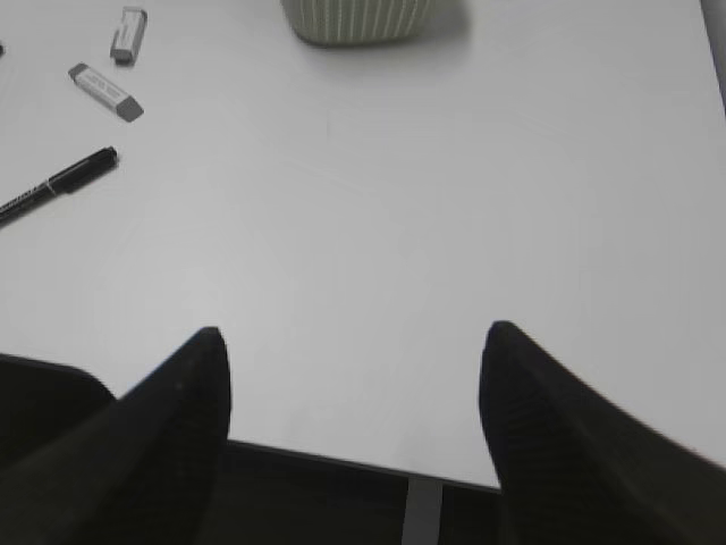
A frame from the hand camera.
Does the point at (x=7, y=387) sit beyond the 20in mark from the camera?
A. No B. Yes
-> A. No
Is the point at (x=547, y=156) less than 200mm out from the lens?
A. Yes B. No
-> B. No
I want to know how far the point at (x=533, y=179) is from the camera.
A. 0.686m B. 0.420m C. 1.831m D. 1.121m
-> B. 0.420m
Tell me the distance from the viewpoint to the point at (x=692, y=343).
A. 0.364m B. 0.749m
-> A. 0.364m
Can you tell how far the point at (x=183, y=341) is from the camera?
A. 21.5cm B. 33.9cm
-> B. 33.9cm
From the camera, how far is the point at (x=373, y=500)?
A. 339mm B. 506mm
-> A. 339mm
